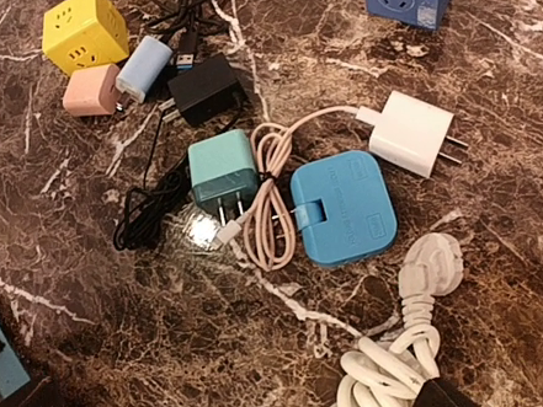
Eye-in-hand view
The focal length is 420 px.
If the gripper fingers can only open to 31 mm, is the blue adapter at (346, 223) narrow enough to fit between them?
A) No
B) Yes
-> A)
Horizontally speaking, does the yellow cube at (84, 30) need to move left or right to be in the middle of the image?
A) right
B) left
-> A)
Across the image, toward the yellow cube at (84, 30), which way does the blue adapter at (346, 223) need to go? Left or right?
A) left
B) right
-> A)
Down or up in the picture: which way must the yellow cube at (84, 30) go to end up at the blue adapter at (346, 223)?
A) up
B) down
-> B)
